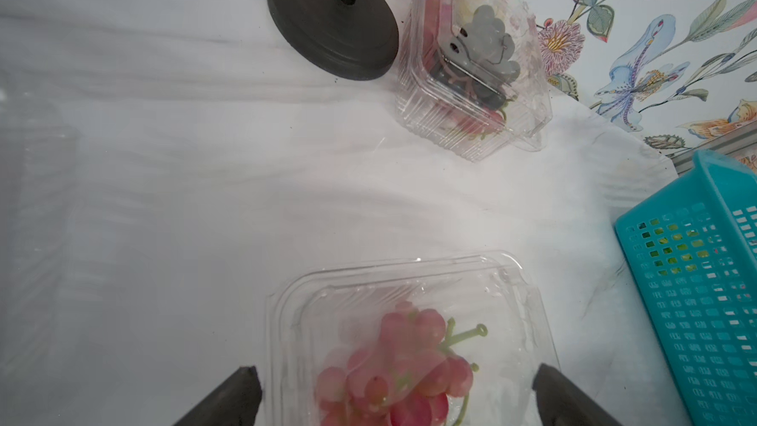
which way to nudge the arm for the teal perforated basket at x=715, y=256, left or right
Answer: Right.
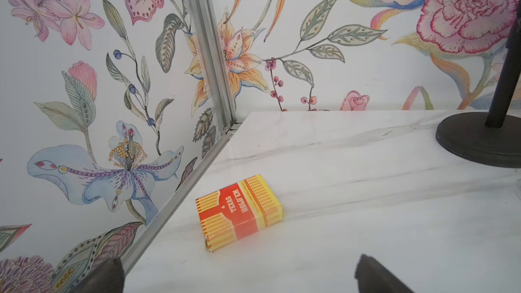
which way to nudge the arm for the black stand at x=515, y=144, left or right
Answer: Right.
